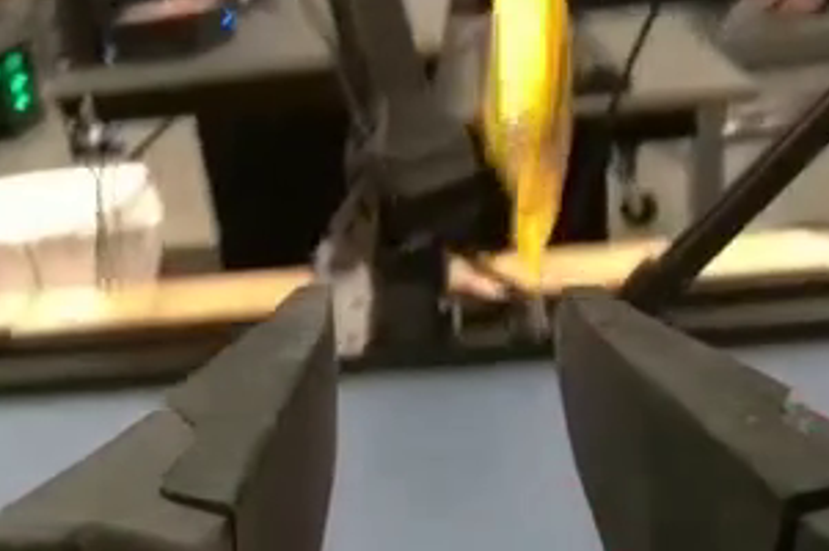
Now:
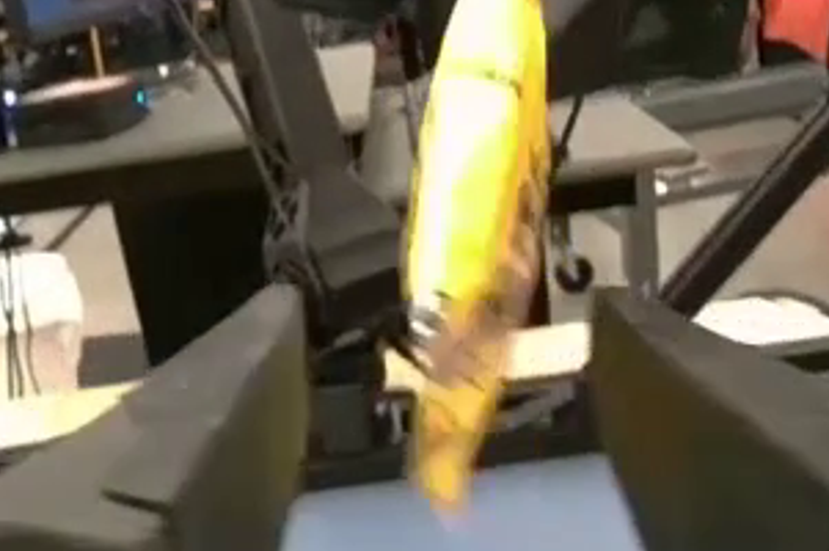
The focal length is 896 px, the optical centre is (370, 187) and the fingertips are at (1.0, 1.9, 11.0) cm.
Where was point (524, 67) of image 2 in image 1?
[548, 14]
